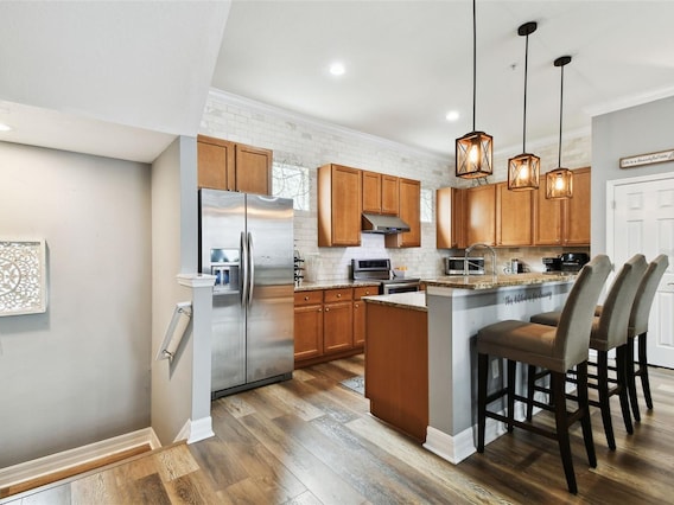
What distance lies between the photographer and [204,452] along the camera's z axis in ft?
7.50

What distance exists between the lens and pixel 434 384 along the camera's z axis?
7.58 feet

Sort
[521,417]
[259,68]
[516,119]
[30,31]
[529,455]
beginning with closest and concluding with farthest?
[30,31] → [529,455] → [521,417] → [259,68] → [516,119]

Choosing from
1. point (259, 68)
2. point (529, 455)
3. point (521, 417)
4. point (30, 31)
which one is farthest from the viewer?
point (259, 68)

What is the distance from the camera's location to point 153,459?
2.18m

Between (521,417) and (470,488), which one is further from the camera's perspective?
(521,417)

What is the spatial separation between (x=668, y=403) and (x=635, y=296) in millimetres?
1153

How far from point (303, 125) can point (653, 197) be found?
413 centimetres

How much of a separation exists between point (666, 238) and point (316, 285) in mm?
3875

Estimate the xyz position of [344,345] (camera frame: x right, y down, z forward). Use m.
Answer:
(0.09, 1.13, 4.33)

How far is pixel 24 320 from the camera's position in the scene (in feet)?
8.76

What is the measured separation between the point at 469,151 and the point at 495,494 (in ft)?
6.63

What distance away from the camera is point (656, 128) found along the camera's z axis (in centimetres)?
407

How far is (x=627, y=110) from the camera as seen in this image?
4.26 metres

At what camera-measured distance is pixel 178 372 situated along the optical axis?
2673mm

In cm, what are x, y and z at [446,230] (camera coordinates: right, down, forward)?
(191, -39, 631)

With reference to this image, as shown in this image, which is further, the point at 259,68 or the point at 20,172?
the point at 259,68

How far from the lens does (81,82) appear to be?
198 centimetres

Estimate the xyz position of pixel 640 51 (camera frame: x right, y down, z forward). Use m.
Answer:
(2.68, -1.79, 3.27)

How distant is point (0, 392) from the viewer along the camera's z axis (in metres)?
2.60

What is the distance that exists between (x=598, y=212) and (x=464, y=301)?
3.33m

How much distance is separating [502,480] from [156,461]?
2048 mm
